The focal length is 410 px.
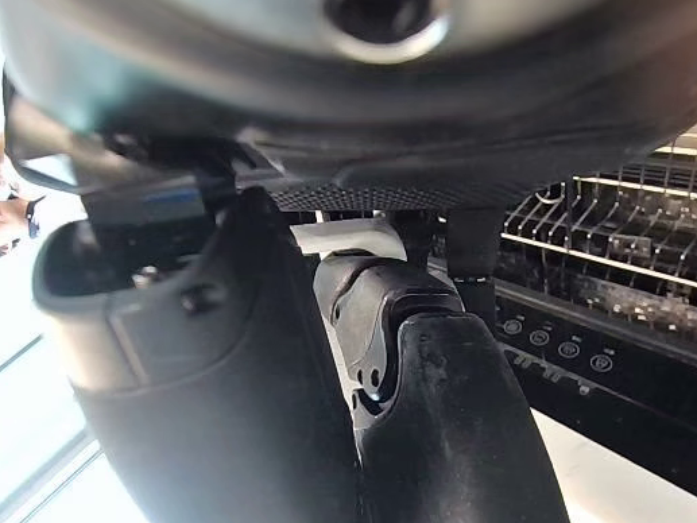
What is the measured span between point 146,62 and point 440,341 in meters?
0.056

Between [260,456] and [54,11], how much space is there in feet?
0.188

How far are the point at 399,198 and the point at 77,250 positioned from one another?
46 millimetres

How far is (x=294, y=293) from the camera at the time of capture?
61 mm

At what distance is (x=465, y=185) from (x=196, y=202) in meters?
0.039

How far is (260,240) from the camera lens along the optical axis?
5.7 cm

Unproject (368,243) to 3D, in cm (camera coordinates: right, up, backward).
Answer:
(0.6, 0.5, -11.8)

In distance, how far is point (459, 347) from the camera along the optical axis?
0.069m

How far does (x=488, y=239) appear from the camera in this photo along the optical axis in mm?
117

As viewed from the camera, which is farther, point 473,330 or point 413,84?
point 473,330

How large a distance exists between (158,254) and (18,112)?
23 millimetres

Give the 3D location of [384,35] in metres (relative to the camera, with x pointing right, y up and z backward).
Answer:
(0.004, 0.023, -0.044)

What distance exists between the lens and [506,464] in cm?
6.2

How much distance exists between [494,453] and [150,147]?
0.217 feet

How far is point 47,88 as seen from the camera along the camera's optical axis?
49 millimetres

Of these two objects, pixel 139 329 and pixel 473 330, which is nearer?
pixel 139 329

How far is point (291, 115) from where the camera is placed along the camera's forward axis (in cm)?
4.9

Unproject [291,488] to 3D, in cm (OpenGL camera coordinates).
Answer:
(-0.9, -3.5, -6.1)

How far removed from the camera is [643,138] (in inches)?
2.12

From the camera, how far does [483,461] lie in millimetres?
63
